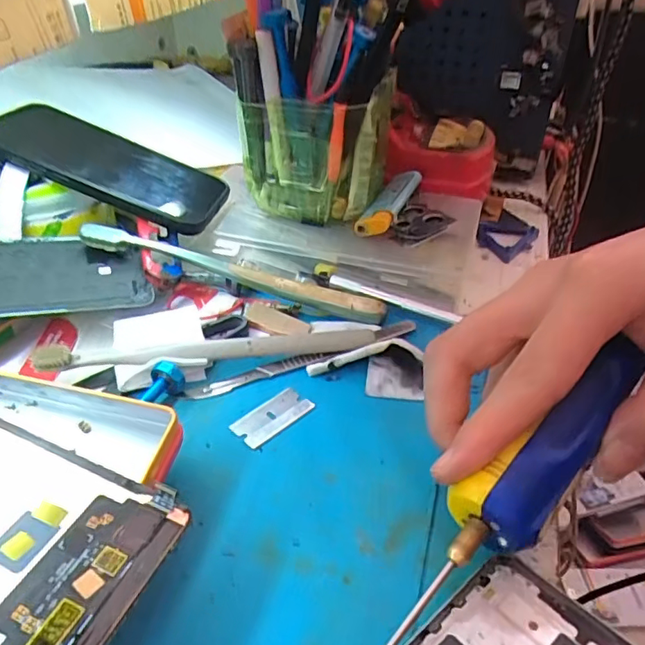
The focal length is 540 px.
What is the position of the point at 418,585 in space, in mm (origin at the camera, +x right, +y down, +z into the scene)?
(35, 96, 198)

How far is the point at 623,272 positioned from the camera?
0.198m

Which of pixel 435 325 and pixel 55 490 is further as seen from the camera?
pixel 435 325

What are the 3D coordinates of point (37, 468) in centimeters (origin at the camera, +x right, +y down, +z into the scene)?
(-10.2, 5.2, 19.3)

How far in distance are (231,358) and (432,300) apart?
0.130 meters

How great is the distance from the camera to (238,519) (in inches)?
8.54

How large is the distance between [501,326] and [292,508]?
0.372 feet

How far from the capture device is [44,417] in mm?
237

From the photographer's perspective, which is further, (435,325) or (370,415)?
(435,325)

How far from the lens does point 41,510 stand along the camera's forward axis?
7.15 inches

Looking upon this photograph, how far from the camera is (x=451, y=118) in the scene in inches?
17.40

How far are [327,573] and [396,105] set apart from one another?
36.9 centimetres

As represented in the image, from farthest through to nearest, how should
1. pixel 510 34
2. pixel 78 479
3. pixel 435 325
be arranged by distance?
1. pixel 510 34
2. pixel 435 325
3. pixel 78 479

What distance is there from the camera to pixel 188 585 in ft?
0.638

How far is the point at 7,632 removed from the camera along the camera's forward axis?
0.498ft

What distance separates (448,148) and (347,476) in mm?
264

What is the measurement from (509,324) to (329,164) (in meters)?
0.165

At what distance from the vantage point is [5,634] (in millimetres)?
151

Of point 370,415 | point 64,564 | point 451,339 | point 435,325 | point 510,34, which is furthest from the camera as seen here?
point 510,34

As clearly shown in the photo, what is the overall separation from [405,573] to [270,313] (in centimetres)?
16.4

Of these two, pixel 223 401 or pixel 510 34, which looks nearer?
pixel 223 401

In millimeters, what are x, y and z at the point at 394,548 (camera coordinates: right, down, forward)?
(28, 87, 209)

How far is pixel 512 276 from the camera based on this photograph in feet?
1.225
